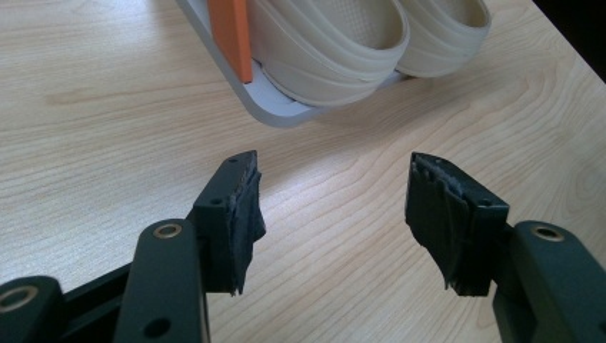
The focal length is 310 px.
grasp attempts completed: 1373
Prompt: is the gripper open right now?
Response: yes, it's open

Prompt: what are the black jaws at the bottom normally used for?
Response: gripping and picking up objects

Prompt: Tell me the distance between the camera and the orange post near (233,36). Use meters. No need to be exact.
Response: Roughly 0.17 m from the viewpoint.

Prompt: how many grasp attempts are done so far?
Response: 1373 grasp attempts have been completed.

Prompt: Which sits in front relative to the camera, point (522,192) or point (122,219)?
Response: Pretty sure it's point (122,219).

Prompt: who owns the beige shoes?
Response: can't tell from the photo

